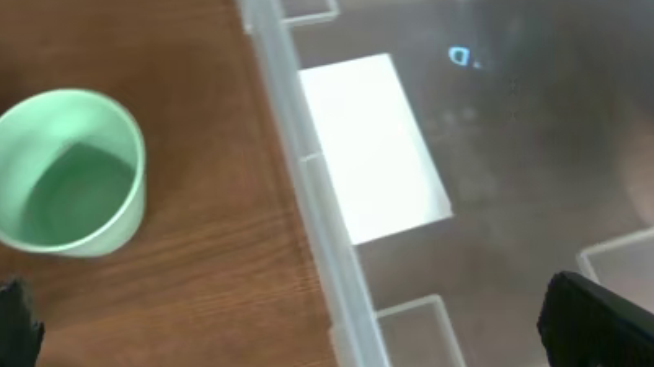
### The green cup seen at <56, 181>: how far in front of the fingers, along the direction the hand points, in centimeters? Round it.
Approximately 19 centimeters.

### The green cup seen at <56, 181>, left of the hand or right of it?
Left, I think.

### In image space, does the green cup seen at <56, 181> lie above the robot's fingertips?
Yes.

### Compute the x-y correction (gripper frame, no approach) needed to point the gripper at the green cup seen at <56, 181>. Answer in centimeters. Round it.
Go 14 centimeters to the left and 10 centimeters down.

